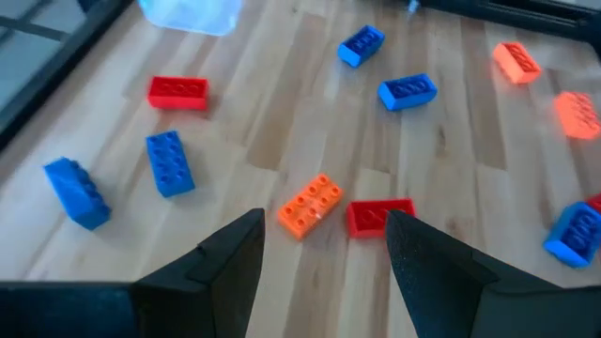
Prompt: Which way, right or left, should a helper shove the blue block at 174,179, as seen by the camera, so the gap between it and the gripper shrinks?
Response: Right

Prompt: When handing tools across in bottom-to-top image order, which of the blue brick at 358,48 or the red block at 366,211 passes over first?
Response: The red block

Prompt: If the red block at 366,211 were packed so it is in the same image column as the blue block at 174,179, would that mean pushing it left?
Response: Yes

